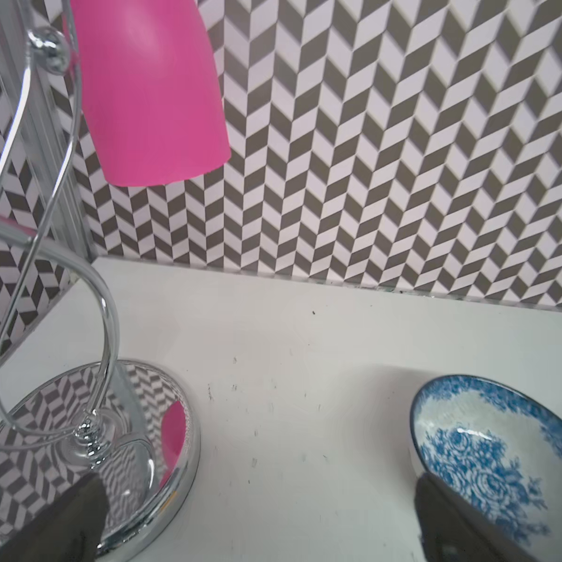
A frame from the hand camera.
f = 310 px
<question>which closer to fingertip, the blue bowl located at (x=519, y=462) or the chrome rack located at (x=85, y=452)
[A] the blue bowl
[B] the chrome rack</question>
<answer>B</answer>
